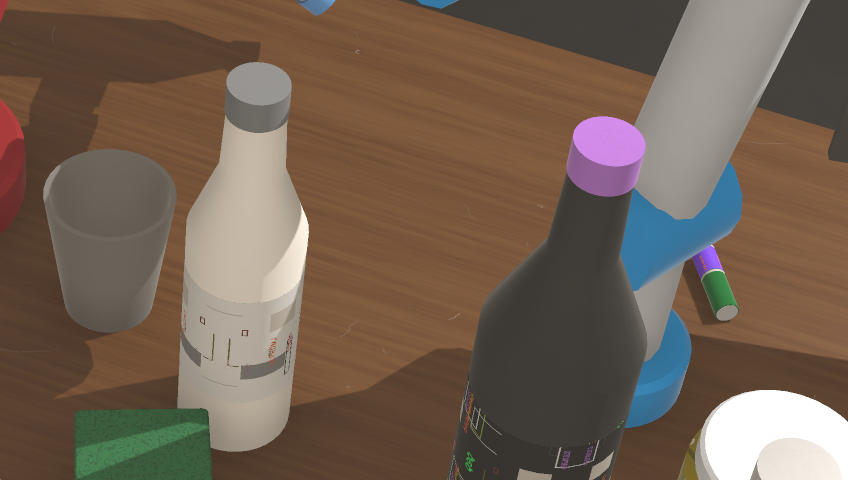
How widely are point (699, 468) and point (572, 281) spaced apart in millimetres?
124

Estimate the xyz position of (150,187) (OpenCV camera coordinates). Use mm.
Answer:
(-149, -29, 1132)

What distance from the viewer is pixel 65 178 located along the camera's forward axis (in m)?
1.12

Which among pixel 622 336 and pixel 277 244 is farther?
pixel 277 244

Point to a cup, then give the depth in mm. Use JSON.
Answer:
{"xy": [109, 207], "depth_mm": 1149}

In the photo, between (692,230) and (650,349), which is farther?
(650,349)

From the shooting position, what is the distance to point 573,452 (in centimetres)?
93.3

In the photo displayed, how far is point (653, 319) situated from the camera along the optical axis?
110.3 centimetres

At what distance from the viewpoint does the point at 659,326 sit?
1111 mm

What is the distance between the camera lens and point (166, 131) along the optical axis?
4.147ft

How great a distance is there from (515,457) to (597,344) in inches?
2.97

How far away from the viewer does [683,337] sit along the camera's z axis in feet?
3.75

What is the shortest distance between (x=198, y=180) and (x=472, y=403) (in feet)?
1.14

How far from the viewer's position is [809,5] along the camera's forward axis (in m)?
2.54

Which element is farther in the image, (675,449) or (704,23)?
(675,449)

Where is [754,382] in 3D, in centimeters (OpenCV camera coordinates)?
(18.6, 8.0, 117.5)

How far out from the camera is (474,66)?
1.34 m

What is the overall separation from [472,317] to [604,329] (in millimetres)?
294
